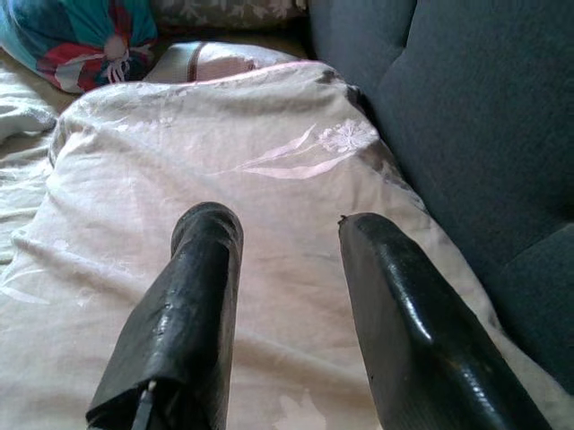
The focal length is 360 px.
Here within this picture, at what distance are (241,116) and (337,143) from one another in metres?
0.099

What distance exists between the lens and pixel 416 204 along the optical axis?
0.260 metres

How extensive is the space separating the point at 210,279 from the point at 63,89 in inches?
23.53

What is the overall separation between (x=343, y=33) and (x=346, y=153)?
0.257m

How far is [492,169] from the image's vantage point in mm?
226

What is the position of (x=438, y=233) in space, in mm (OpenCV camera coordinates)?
(103, 15, 241)

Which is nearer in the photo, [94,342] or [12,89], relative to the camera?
[94,342]

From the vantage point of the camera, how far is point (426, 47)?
0.285m

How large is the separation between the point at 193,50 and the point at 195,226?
54.3cm

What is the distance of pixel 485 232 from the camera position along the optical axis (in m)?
0.239

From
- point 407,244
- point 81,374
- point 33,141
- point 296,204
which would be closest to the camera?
point 407,244

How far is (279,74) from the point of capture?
0.390 m

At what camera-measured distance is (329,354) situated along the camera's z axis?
19.1 centimetres

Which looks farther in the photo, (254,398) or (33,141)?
(33,141)

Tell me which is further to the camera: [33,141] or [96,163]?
[33,141]

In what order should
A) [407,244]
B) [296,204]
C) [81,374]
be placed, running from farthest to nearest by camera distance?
[296,204]
[81,374]
[407,244]

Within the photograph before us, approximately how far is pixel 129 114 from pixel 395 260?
0.349 meters

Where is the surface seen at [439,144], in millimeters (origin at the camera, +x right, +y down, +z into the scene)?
(120, -53, 280)

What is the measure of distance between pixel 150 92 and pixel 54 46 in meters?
0.217

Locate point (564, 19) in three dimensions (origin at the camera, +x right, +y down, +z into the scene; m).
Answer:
(0.133, -0.092, 0.169)

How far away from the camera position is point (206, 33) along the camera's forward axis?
2.171ft

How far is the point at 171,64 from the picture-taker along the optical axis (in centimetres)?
53.5

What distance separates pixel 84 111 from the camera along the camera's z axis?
0.361 meters
